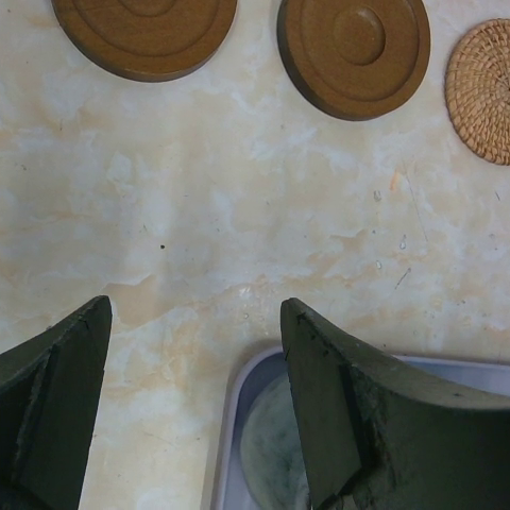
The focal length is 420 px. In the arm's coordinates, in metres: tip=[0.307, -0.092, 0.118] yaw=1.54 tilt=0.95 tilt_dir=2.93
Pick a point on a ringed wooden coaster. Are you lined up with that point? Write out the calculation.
Ringed wooden coaster: at (141, 39)
Going straight down, the gripper lands at: (157, 297)
Error right in the picture: about -0.012 m
Error up in the picture: about 0.150 m
Picture right, in the arm's axes = (cos(yaw), sin(yaw)) = (cos(1.54), sin(1.54)) = (0.031, 1.000)
Picture up, in the arm's axes = (-sin(yaw), cos(yaw)) = (-1.000, 0.031)
Move = error right * picture right + error up * picture up = -0.012 * (0.031, 1.000) + 0.150 * (-1.000, 0.031) = (-0.150, -0.007) m
New position = tip + move = (0.307, -0.092) + (-0.150, -0.007) = (0.157, -0.099) m
Length of the move = sqrt((-0.150)^2 + (-0.007)^2) = 0.150 m
Lined up (within 0.02 m)? 0.150 >= 0.02, so no
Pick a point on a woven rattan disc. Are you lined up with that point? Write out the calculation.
Woven rattan disc: at (487, 77)
Going straight down, the gripper lands at: (157, 297)
Error right in the picture: about 0.240 m
Error up in the picture: about 0.158 m
Picture right, in the arm's axes = (cos(yaw), sin(yaw)) = (cos(1.54), sin(1.54)) = (0.031, 1.000)
Picture up, in the arm's axes = (-sin(yaw), cos(yaw)) = (-1.000, 0.031)
Move = error right * picture right + error up * picture up = 0.240 * (0.031, 1.000) + 0.158 * (-1.000, 0.031) = (-0.151, 0.245) m
New position = tip + move = (0.307, -0.092) + (-0.151, 0.245) = (0.156, 0.153) m
Length of the move = sqrt((-0.151)^2 + 0.245^2) = 0.288 m
Lined up (within 0.02 m)? 0.288 >= 0.02, so no
